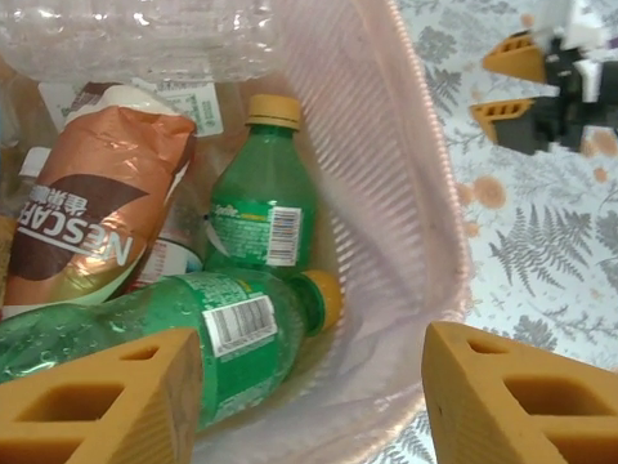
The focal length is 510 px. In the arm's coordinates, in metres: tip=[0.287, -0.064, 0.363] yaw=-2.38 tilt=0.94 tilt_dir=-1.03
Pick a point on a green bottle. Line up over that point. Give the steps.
Green bottle: pixel (263, 199)
Spot straight below the gripper: (230, 383)
Gap right in the image ~ 0.020 m
Gap up in the image ~ 0.095 m
Image right, in the arm's axes = (cos(yaw), sin(yaw)) = (cos(-2.38), sin(-2.38)) = (-0.724, -0.690)
Image up, in the arm's axes = (-sin(yaw), cos(yaw)) = (0.690, -0.724)
Move = gap right * image right + gap up * image up = 0.020 * (-0.724, -0.690) + 0.095 * (0.690, -0.724) = (0.051, -0.083) m
Goal = tip + move = (0.287, -0.064) + (0.051, -0.083) = (0.338, -0.147) m
Distance to move = sqrt(0.051**2 + (-0.083)**2) = 0.097 m
Already lined up (within 0.02 m)? 0.097 >= 0.02, so no
